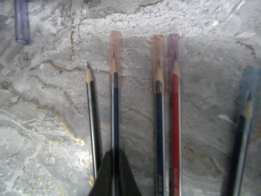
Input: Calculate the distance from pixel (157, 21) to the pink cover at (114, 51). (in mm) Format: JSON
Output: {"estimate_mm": 46}
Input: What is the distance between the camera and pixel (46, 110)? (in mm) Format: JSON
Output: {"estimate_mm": 95}
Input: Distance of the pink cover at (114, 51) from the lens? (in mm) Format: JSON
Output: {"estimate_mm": 100}
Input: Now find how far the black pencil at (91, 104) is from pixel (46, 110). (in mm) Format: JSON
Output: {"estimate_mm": 46}
